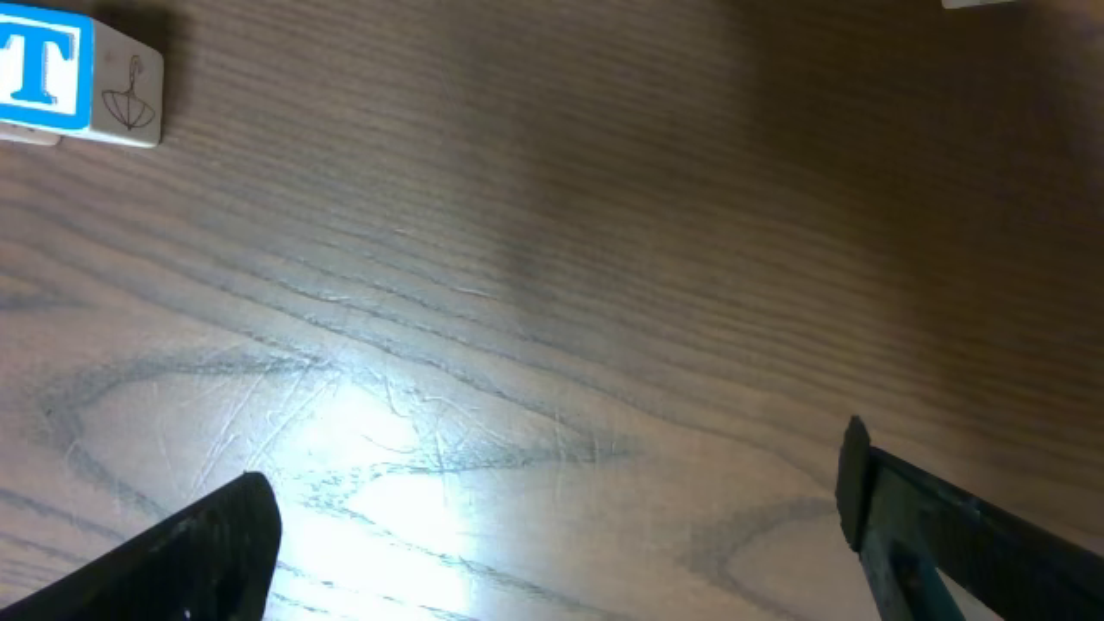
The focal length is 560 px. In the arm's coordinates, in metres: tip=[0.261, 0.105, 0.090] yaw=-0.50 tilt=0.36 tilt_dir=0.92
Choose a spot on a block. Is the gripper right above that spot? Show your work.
Block: pixel (81, 76)
Spot straight below the gripper: (530, 386)
Gap right in the picture ~ -0.121 m
Gap up in the picture ~ 0.091 m
Picture right, in the arm's axes = (cos(yaw), sin(yaw)) = (cos(-0.50), sin(-0.50)) = (0.878, -0.479)
Picture up, in the arm's axes = (-sin(yaw), cos(yaw)) = (0.479, 0.878)
Move = gap right * picture right + gap up * picture up = -0.121 * (0.878, -0.479) + 0.091 * (0.479, 0.878) = (-0.063, 0.138) m
Goal = tip + move = (0.261, 0.105) + (-0.063, 0.138) = (0.198, 0.243) m
Length of the move = sqrt((-0.063)**2 + 0.138**2) = 0.152 m
Lined up (within 0.02 m)? 0.152 >= 0.02, so no
